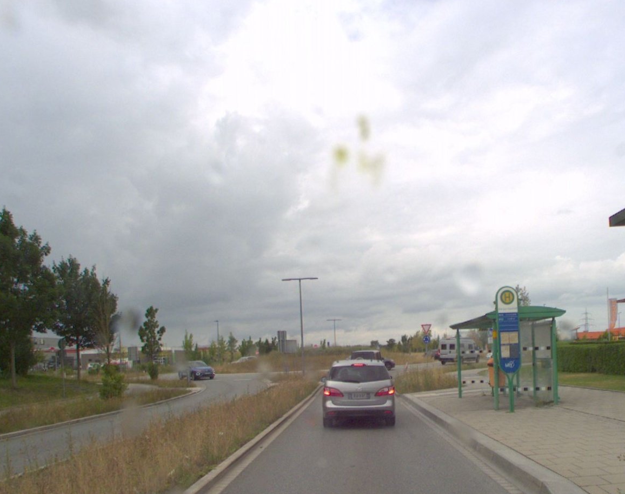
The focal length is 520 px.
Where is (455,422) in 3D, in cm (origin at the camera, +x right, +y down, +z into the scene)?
(306, 366, 1050)

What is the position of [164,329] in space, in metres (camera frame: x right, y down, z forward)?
(-11.84, 6.75, 42.91)

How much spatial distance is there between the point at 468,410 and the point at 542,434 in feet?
15.3

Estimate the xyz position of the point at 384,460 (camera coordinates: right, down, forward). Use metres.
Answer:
(1.12, 3.21, 7.53)

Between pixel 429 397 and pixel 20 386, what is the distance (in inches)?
872

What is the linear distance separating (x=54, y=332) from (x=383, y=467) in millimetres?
32339

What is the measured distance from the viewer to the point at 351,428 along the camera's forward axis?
11.4 metres

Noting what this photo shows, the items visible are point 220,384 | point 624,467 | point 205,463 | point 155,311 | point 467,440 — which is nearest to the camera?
point 624,467

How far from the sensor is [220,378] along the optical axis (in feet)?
143

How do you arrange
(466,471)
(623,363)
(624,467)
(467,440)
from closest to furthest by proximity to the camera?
1. (624,467)
2. (466,471)
3. (467,440)
4. (623,363)

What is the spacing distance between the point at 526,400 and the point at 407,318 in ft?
79.4

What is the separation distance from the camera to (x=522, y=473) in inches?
230

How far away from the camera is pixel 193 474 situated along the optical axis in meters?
6.25

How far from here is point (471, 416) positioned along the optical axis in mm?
11190

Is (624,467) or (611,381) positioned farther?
(611,381)

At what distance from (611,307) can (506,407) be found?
231 ft

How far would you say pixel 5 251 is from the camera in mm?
27427

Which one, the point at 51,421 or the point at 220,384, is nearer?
the point at 51,421

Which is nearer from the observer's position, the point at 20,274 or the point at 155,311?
the point at 20,274

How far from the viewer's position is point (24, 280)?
92.8ft

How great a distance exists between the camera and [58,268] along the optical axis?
35.6m

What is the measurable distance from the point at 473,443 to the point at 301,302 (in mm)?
28990

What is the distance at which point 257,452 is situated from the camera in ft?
28.2
